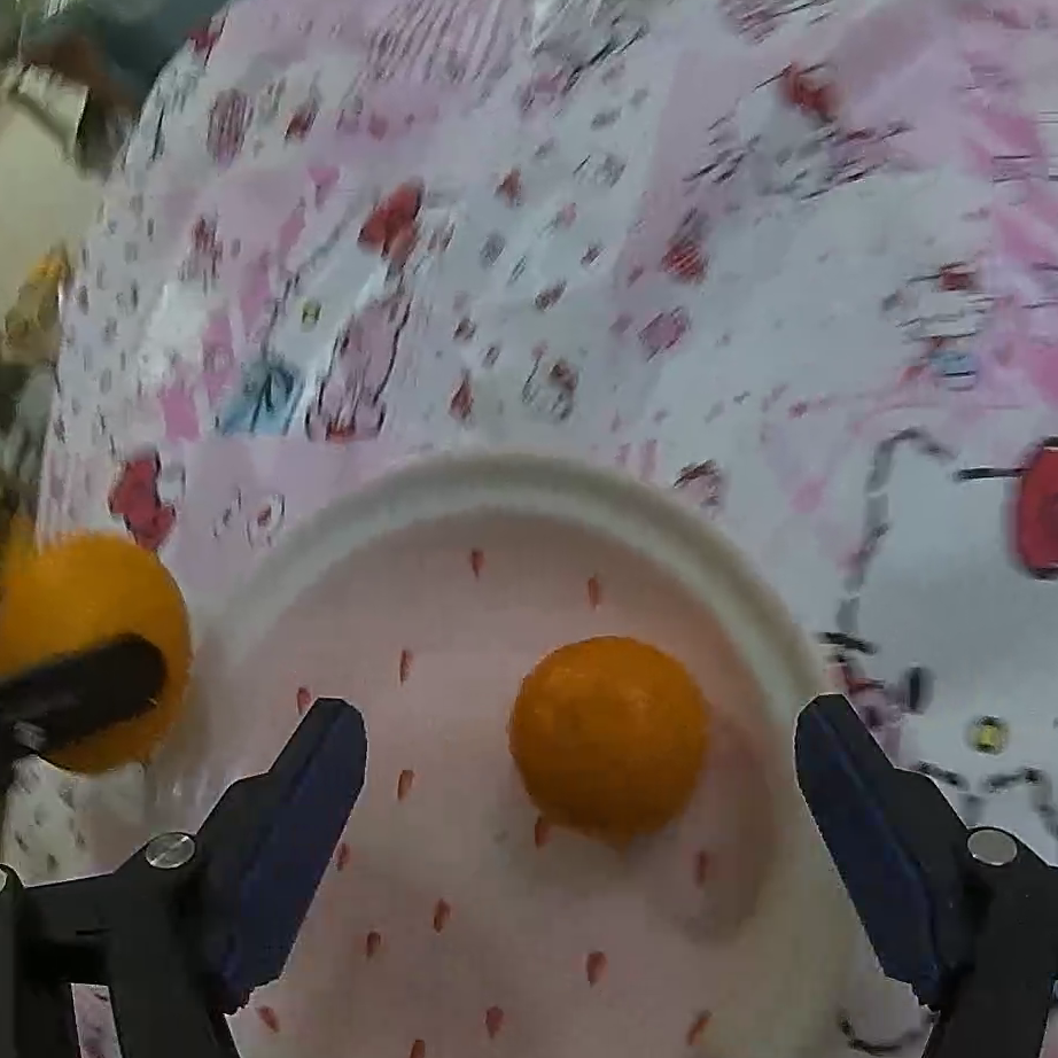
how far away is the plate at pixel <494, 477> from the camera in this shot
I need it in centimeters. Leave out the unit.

18.4

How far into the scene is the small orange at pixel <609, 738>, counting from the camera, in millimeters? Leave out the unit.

132

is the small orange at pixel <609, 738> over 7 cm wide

no

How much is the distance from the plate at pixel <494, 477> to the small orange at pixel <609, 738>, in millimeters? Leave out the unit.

80

